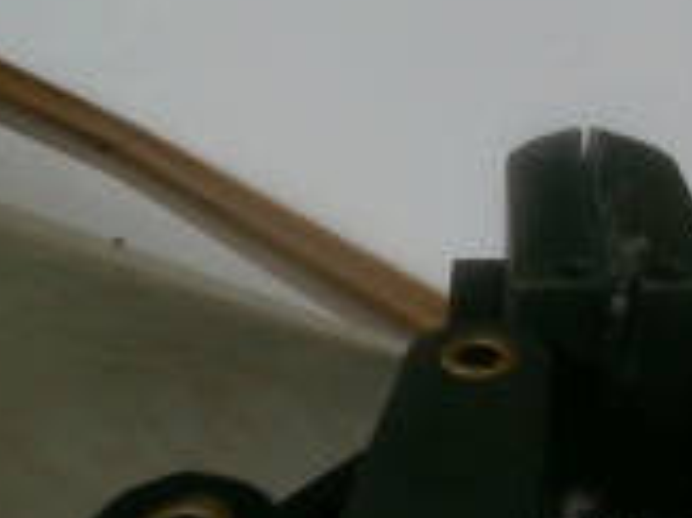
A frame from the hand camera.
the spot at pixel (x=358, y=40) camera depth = 0.35 metres
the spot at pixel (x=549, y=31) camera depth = 0.31 metres
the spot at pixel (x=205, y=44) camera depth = 0.39 metres
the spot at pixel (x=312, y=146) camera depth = 0.32 metres
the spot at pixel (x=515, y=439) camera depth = 0.06 metres
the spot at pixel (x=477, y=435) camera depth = 0.06 metres
